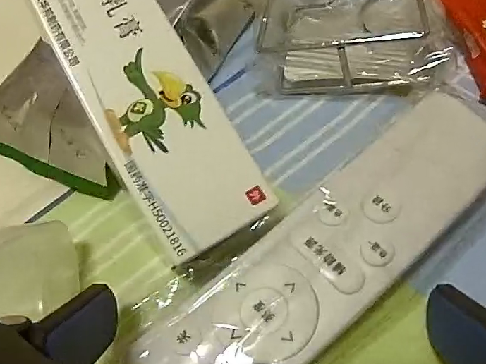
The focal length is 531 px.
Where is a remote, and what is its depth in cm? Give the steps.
Pixel: (319, 272)
Edges: (281, 222), (361, 315)
Span in pixels = √((361 - 281)² + (315 - 222)²) = 123 px
Physical span ≈ 3.6 cm
Depth = focal length × physical span / span in pixels = 531 × 3.6 / 123 = 15.5 cm
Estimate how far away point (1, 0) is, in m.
0.289
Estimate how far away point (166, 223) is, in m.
0.152
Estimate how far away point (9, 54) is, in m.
0.254
